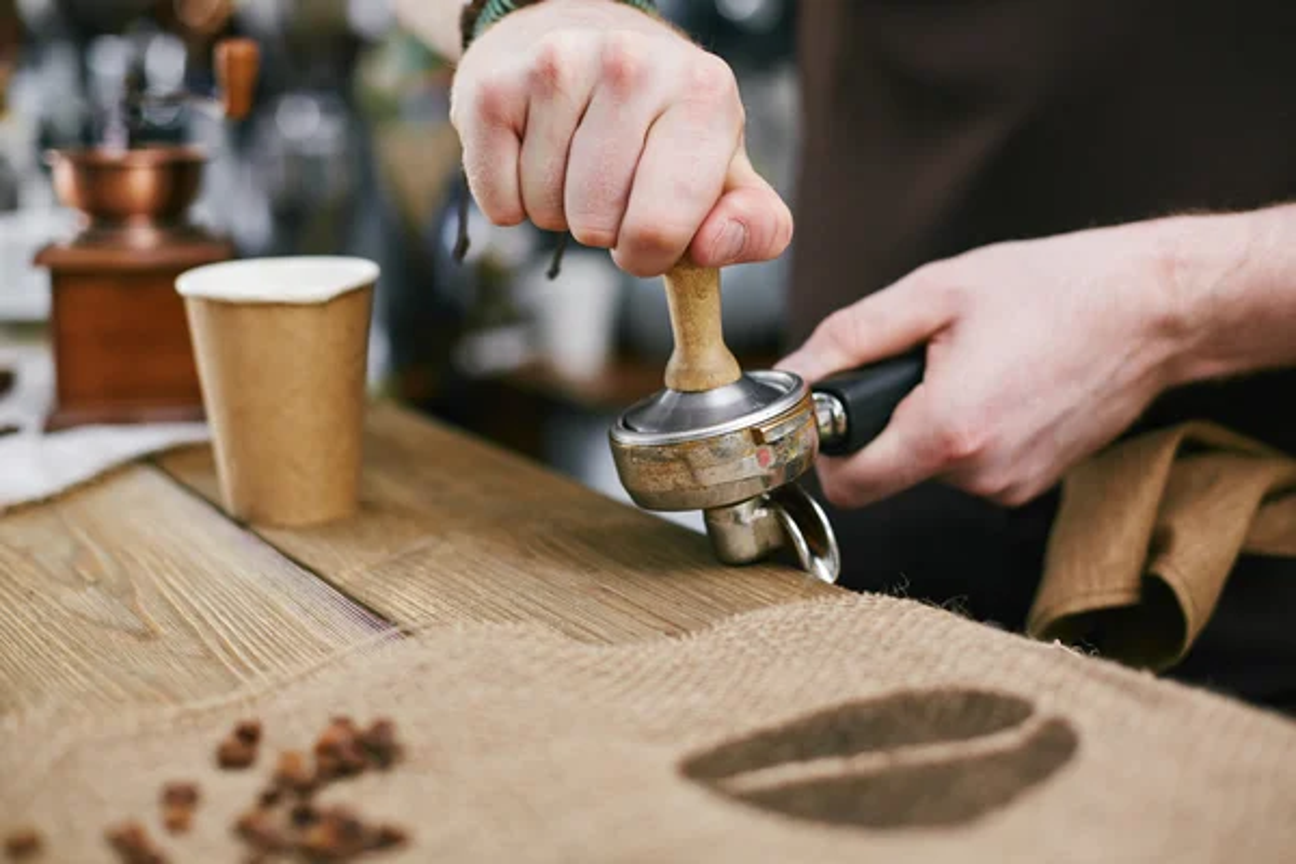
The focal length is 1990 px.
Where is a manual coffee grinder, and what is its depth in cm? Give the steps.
Pixel: (135, 264)
Edges: (96, 420), (221, 44)
Size in the image = √((221 - 96)² + (420 - 44)²) = 396 px
Physical size ≈ 20.1 cm
Distance = focal length × physical size / size in the image = 1990 × 20.1 / 396 = 101.0 cm
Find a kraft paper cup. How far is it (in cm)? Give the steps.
Pixel: (284, 381)
Edges: (275, 258), (294, 525)
Size in the image = √((294 - 275)² + (525 - 258)²) = 268 px
Physical size ≈ 10.9 cm
Distance = focal length × physical size / size in the image = 1990 × 10.9 / 268 = 80.9 cm
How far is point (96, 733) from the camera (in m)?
0.620
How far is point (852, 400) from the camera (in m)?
0.779
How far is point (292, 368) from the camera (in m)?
0.801
